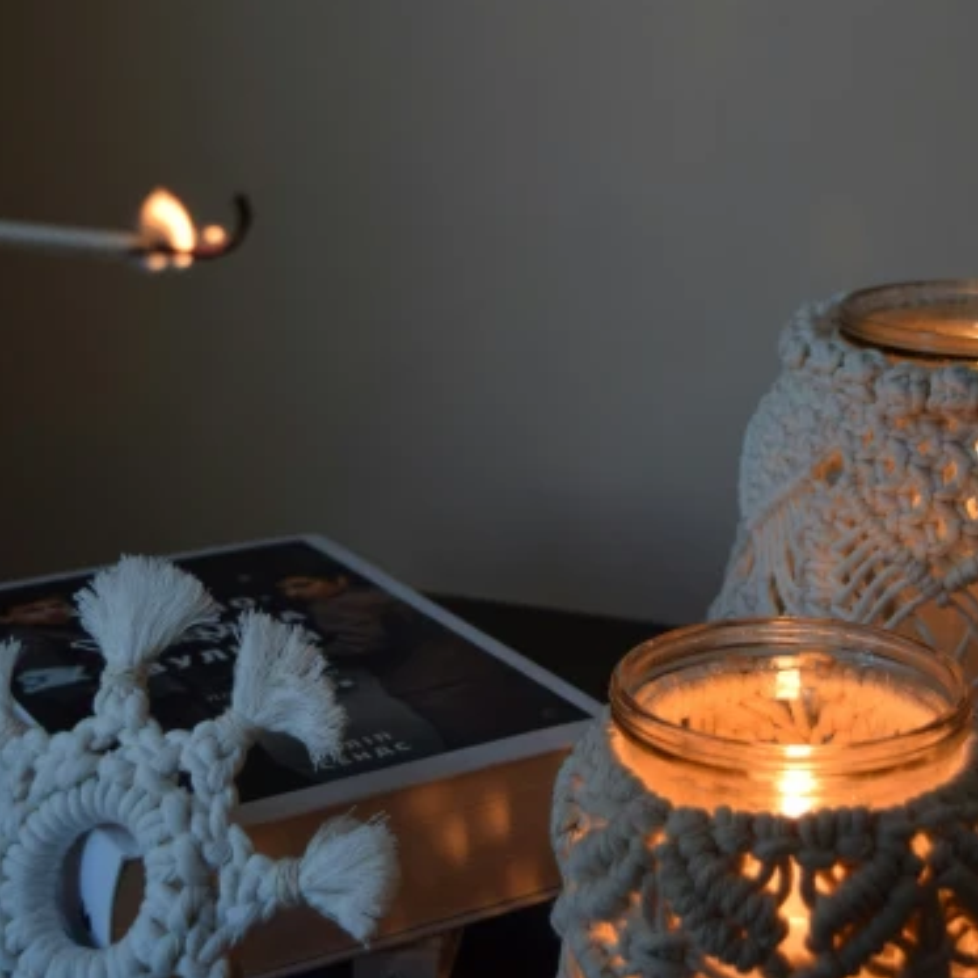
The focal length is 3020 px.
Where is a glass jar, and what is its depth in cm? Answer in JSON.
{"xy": [787, 717], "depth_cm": 68.7}
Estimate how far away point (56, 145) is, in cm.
102.2
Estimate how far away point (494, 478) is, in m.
0.993
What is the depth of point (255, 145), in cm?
99.6
